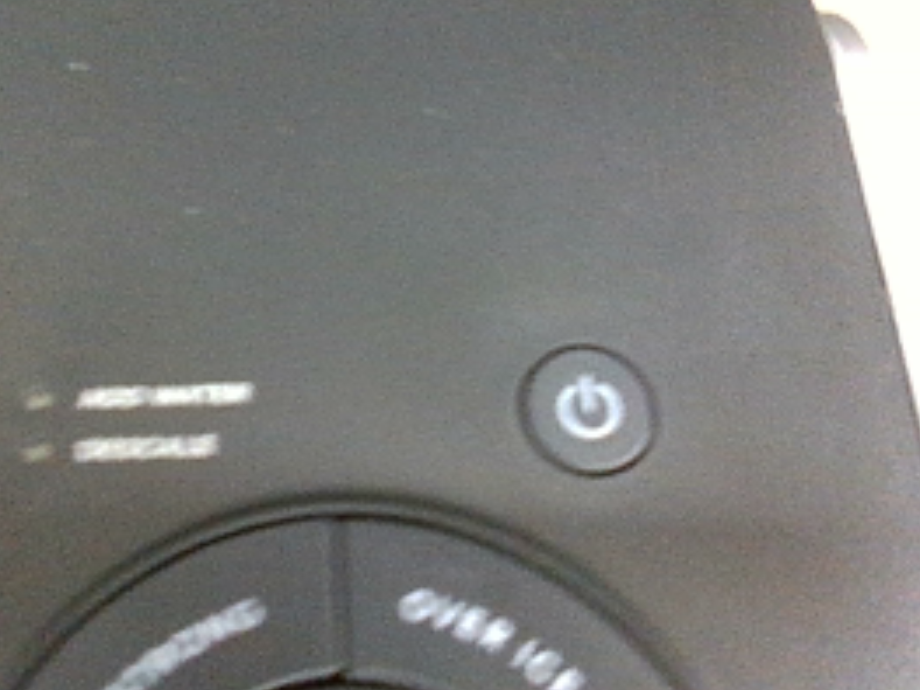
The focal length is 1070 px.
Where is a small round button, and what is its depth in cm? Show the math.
Location: (585, 404)
Endpoints: (522, 409), (648, 409)
Apparent size = 648 − 522 = 126 px
True size ≈ 1.2 cm
Depth = focal length × true size ÷ apparent size = 1070 × 1.2 ÷ 126 = 10.2 cm
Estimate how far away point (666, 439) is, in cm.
9.8
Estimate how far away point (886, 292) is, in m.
0.104
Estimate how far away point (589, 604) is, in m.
0.091
